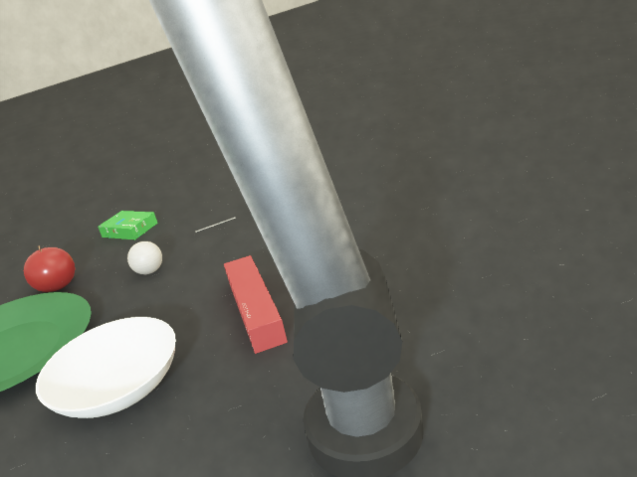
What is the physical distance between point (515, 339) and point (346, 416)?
0.825 ft

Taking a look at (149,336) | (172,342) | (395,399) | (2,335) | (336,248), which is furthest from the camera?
(2,335)

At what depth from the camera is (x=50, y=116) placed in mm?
2350

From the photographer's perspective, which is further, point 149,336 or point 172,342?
point 149,336

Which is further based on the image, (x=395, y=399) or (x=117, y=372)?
(x=117, y=372)

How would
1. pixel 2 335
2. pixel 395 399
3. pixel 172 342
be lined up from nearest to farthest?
pixel 395 399 → pixel 172 342 → pixel 2 335

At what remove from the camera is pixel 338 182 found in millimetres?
1150

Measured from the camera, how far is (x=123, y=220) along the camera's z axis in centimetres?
110.2

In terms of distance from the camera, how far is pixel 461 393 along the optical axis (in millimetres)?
580

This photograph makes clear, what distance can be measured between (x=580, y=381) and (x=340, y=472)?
0.27 metres

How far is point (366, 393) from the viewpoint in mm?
485

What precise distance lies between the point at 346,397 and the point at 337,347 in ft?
0.23

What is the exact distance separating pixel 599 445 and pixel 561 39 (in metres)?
1.84

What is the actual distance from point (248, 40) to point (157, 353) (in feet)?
1.60

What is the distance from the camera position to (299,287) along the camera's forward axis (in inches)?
17.18

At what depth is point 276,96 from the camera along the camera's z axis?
0.37 m

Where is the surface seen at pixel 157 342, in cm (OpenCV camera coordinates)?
(-21.3, 13.8, 72.0)

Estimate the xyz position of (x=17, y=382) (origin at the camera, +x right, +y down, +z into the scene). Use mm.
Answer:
(-386, 184, 696)

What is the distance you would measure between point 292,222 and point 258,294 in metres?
0.36

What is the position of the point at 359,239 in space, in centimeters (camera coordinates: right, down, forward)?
(6.9, 0.3, 91.4)

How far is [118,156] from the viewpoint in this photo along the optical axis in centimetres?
161.5

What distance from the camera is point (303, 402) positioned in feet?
1.99

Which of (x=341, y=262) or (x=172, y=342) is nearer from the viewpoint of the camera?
(x=341, y=262)
